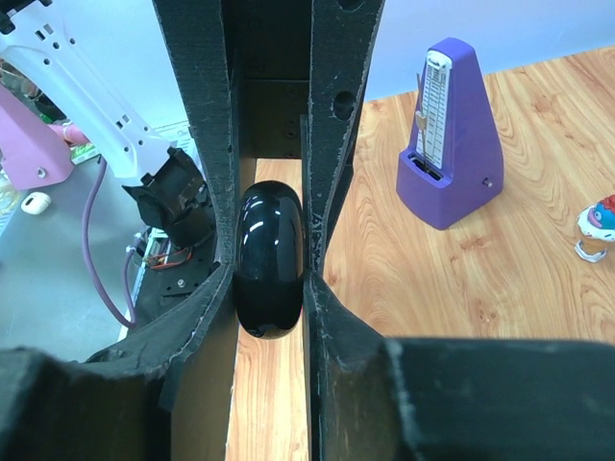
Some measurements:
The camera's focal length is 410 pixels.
which of the surface at [405, 303] and the surface at [183, 24] does the camera see from farther away Answer: The surface at [405, 303]
Report the depth value at the surface at [301, 263]. Answer: About 13.0 centimeters
Need to know the nearer one: the surface at [313, 34] or the surface at [27, 126]. Answer: The surface at [313, 34]
camera to the surface at [329, 133] distance pls Answer: About 13.9 centimeters
Say the depth of the surface at [302, 224]. Answer: About 13.6 centimeters
